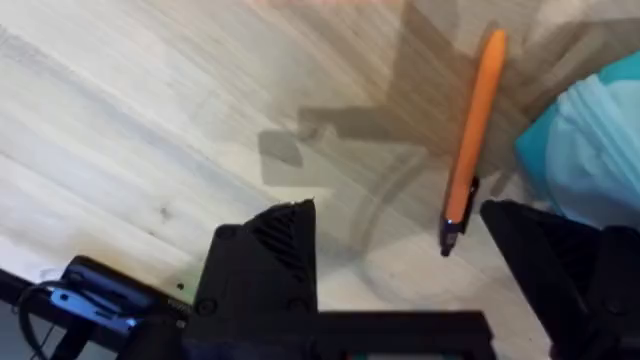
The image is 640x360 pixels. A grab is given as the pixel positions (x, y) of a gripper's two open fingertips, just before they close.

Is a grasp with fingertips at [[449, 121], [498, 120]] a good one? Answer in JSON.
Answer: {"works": true}

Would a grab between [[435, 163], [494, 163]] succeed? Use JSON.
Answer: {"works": true}

